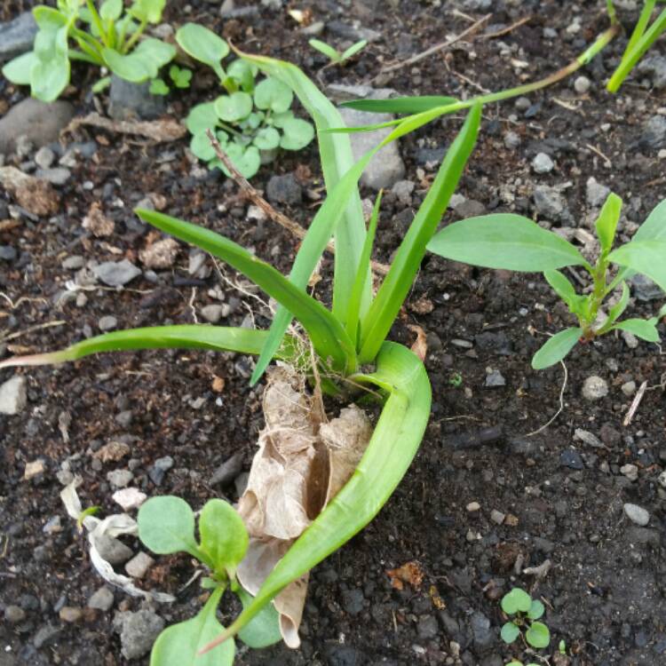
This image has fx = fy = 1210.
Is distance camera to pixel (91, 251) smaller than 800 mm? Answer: Yes
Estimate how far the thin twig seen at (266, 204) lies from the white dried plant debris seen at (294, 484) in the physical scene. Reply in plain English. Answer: I'd say 87 mm.
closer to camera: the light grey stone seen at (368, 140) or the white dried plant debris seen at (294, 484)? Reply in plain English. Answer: That would be the white dried plant debris.
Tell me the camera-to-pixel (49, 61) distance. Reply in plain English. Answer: The depth is 403 mm.
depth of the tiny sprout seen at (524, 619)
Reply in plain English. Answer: I'd estimate 327 mm.
